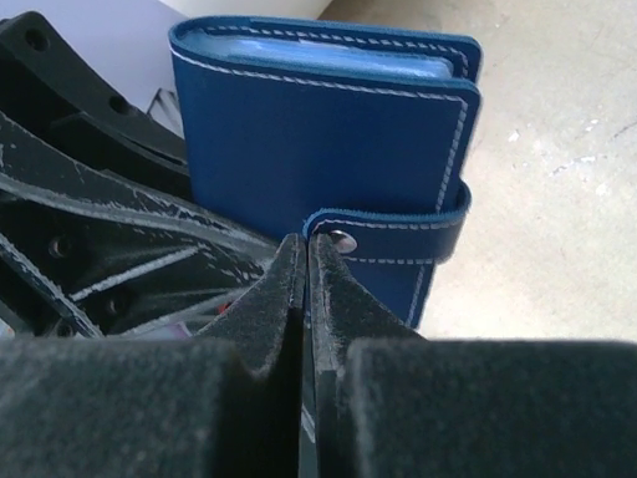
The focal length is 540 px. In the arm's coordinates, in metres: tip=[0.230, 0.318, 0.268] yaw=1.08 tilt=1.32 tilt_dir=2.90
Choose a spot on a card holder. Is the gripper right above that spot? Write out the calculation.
Card holder: pixel (331, 107)
Going straight down, the gripper lands at: (606, 307)
Error right in the picture ≈ 0.027 m, after correcting for the viewing angle (in raw pixels, the point is left of the landing spot)
Error up in the picture ≈ 0.024 m
Picture right, in the arm's axes = (cos(yaw), sin(yaw)) = (cos(1.08), sin(1.08)) = (0.471, 0.882)
Picture up, in the arm's axes = (-sin(yaw), cos(yaw)) = (-0.882, 0.471)
Move = error right * picture right + error up * picture up = 0.027 * (0.471, 0.882) + 0.024 * (-0.882, 0.471) = (-0.008, 0.035) m
Goal = tip + move = (0.230, 0.318) + (-0.008, 0.035) = (0.222, 0.353) m
Distance to move = sqrt((-0.008)^2 + 0.035^2) = 0.036 m
Lined up (within 0.02 m)? 0.036 >= 0.02, so no
